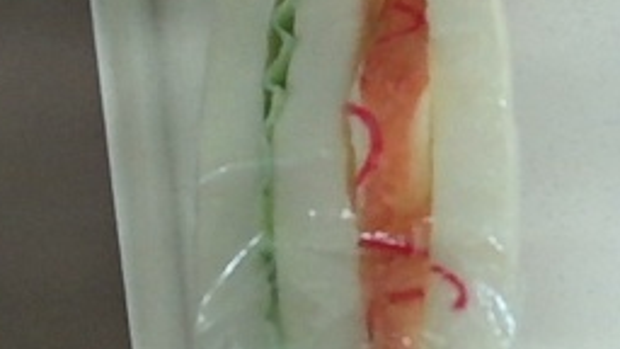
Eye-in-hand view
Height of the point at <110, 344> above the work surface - 0 millimetres
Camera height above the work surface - 222 millimetres
